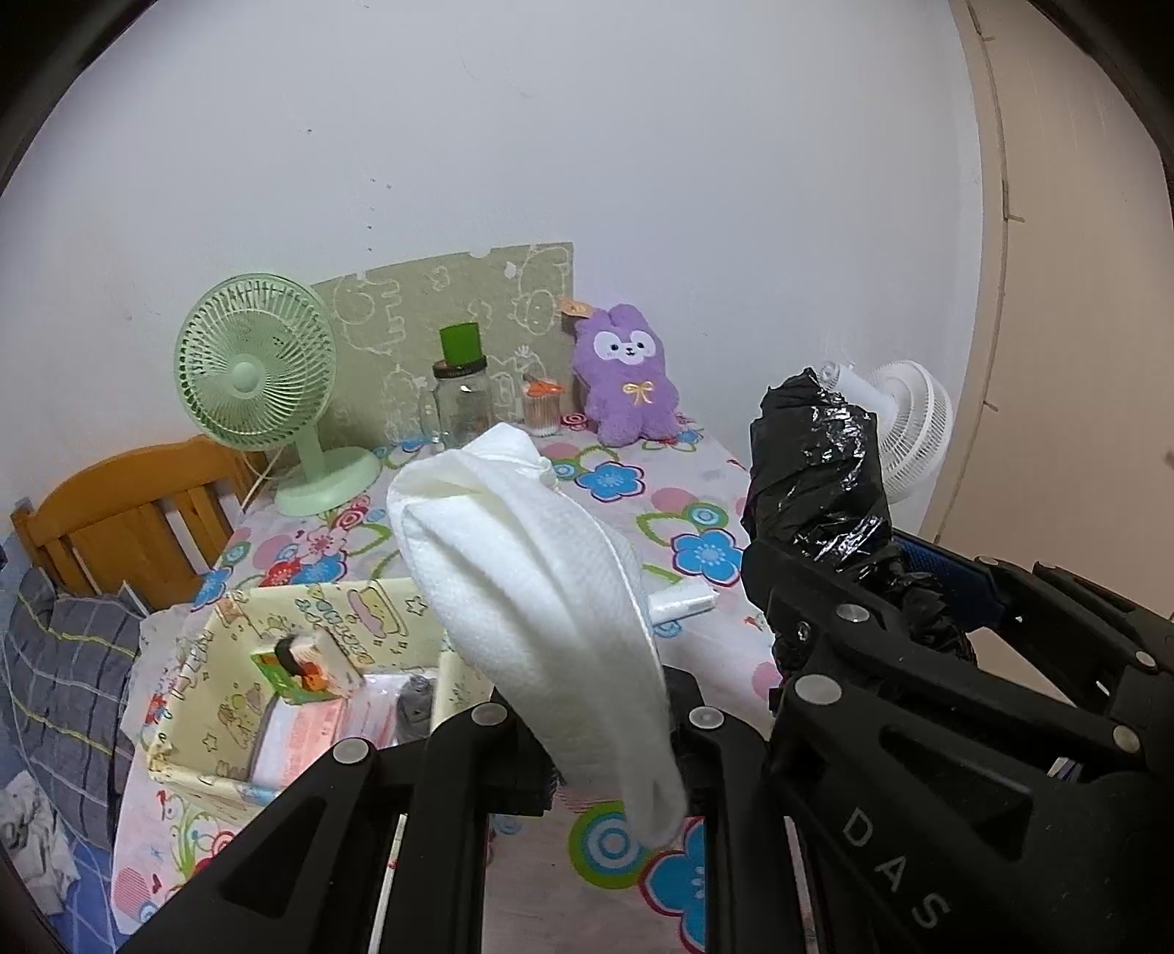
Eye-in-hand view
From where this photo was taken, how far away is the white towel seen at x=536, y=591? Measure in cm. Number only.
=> 7.0
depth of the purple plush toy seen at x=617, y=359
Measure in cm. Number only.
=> 59.8
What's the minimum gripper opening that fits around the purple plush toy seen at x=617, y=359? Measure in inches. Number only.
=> 4.6
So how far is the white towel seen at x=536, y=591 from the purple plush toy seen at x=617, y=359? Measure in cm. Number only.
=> 57.6
